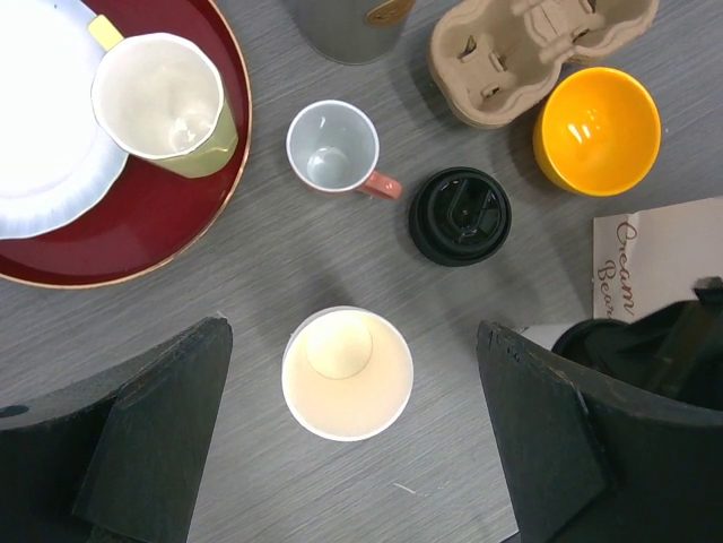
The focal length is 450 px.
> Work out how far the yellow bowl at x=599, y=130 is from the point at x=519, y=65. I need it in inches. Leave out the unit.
3.9
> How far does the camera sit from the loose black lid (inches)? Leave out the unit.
15.4
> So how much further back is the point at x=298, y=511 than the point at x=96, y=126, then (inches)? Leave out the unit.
2.2
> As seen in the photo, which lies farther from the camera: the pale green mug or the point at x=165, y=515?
pale green mug
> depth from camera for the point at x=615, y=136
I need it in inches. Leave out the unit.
16.2
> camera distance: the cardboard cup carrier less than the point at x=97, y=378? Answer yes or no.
no
